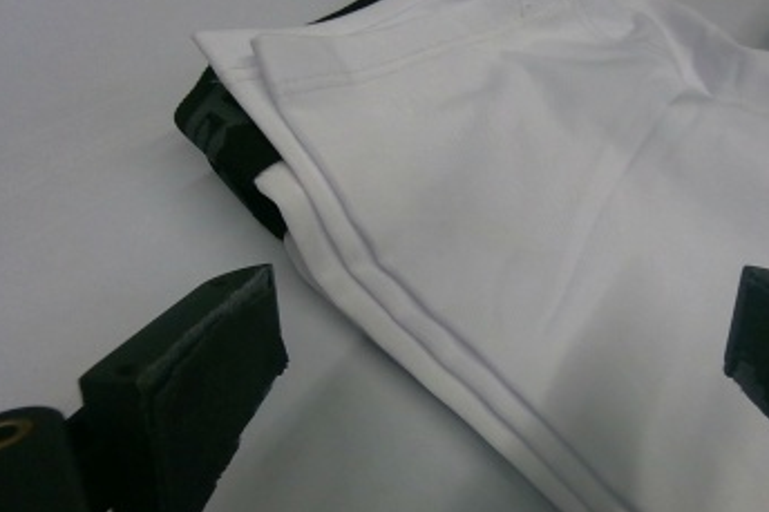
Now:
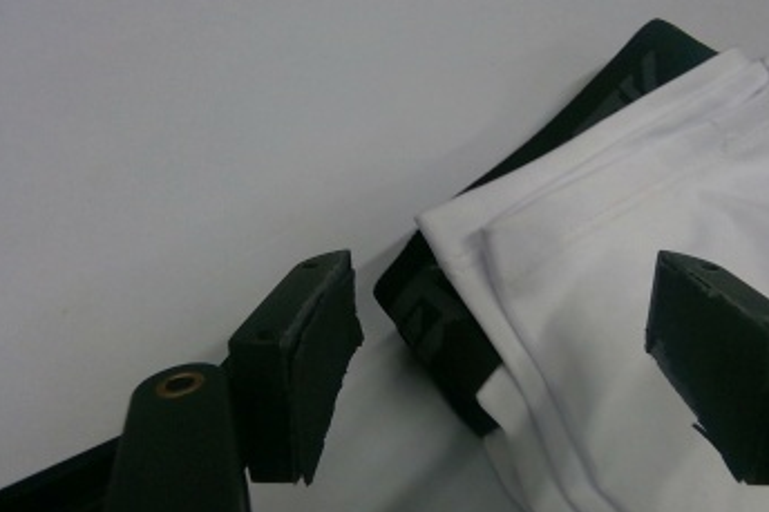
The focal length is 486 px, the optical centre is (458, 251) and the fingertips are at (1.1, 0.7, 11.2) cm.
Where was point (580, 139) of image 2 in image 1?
[382, 3]
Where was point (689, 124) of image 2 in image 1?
out of view
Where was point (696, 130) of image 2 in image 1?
out of view
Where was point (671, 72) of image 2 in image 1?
out of view
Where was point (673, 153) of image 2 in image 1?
[473, 17]
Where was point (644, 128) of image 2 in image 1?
out of view
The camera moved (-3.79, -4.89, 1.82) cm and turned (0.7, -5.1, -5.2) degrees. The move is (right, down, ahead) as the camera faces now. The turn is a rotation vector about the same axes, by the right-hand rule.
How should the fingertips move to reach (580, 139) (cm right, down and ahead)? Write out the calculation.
Match in image 1: (382, 3)
Lens distortion: small
With the camera's turn undone = (382, 3) rotated by (-0.7, 5.1, 5.2) degrees = (448, 9)
Disparity in x = 448 - 580 = -132 px
Pixels from centre = 448 - 458 = -10 px
Depth = (focal length · move right - pixels from centre · move ahead) / disparity = (486 · (-3.79) - (-10) · 1.82) / (-132) = (-1841.94 - (-18.2)) / (-132) = -1823.74 / (-132) = 13.8 cm
Right of the camera = (x - centre x) · depth / focal length = (580 - 458) · 13.8 / 486 = 3.5 cm
Down from the camera = (y - centre y) · depth / focal length = (139 - 251) · 13.8 / 486 = -3.2 cm
From the fingertips = (right, down, depth) - fingertips = (3.5, -3.2, 13.8) - (1.1, 0.7, 11.2) = (2.4, -3.9, 2.6) cm
Between the fingers? no
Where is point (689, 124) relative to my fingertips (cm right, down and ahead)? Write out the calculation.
Match in image 1: out of view, so can't triangulate
Depth by eye ≈ 16.0 cm
Right of the camera = (x - centre x) · depth / focal length = (689 - 458) · 16.0 / 486 = 7.6 cm
Down from the camera = (y - centre y) · depth / focal length = (124 - 251) · 16.0 / 486 = -4.2 cm
From the fingertips = (right, down, depth) - fingertips = (7.6, -4.2, 16.0) - (1.1, 0.7, 11.2) = (6.5, -4.9, 4.8) cm
Between the fingers? no
